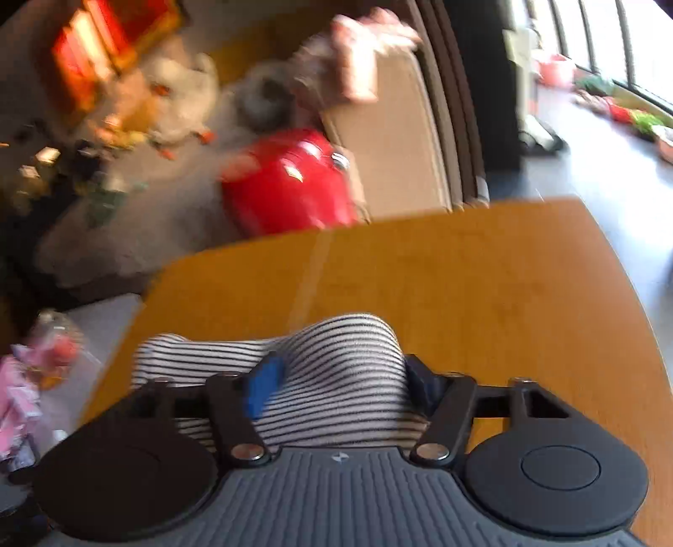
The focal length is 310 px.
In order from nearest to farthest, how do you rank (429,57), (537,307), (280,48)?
(537,307) → (429,57) → (280,48)

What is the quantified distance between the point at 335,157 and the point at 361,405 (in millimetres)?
539

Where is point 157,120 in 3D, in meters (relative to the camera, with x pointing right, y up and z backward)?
(-1.004, 0.904, -1.349)

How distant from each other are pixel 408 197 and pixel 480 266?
1.940ft

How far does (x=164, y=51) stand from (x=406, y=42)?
1.539m

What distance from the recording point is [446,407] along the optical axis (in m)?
0.073

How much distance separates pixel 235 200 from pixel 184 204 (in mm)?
547

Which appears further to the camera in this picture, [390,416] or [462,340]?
[462,340]

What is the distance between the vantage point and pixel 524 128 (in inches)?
49.39

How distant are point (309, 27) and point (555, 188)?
1304 millimetres

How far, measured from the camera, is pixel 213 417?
0.068 meters

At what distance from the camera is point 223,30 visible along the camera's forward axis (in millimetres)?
1132

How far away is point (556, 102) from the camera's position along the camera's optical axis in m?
1.782

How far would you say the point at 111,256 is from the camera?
4.104 ft

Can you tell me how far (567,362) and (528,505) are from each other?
15.6cm

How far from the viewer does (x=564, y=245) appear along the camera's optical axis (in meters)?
0.214

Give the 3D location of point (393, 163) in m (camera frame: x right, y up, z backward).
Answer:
(0.132, 0.295, -0.720)

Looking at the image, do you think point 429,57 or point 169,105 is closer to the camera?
point 429,57

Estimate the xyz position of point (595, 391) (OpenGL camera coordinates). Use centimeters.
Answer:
(15.1, -6.2, -13.1)

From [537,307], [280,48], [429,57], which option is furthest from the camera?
[280,48]

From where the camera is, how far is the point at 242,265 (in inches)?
13.86

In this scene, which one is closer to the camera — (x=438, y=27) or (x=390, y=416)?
(x=390, y=416)

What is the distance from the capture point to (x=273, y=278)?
31.3 centimetres
